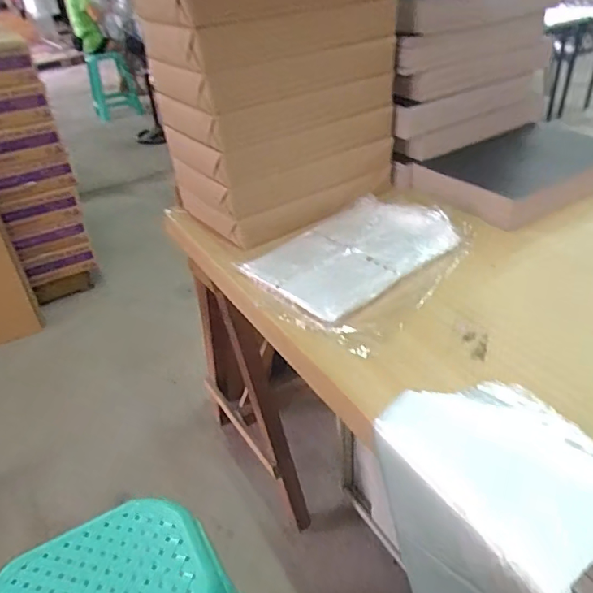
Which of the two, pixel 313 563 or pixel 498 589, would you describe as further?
pixel 313 563

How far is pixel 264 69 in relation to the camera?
859 millimetres

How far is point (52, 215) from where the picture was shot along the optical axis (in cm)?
250.6

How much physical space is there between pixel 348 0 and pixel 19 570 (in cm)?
108.2

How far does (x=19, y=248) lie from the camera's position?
252.1 cm

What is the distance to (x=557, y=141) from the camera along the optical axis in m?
1.27

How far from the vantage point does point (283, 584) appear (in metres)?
1.45

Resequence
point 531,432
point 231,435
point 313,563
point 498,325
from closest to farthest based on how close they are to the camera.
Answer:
point 531,432
point 498,325
point 313,563
point 231,435

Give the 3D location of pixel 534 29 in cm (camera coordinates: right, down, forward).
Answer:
(57.0, -63.8, 117.7)

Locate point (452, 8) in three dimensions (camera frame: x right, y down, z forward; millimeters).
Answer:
(322, -597, 1020)

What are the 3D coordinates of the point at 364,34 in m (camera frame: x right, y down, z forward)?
(0.127, -0.492, 0.924)

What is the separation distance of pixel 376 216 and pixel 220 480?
100.3 centimetres

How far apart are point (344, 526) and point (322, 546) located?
0.293 feet

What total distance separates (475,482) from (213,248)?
2.127ft

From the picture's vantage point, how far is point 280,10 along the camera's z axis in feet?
2.71

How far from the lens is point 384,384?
64.0 cm

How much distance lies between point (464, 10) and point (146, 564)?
1.20m

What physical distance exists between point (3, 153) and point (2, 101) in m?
0.23

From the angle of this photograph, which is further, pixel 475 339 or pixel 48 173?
pixel 48 173

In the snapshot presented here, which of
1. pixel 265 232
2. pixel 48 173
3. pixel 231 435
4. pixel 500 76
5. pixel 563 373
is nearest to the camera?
pixel 563 373

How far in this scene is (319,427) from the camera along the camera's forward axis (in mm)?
1519

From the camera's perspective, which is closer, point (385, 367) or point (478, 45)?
point (385, 367)

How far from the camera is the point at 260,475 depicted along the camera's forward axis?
154.2 centimetres
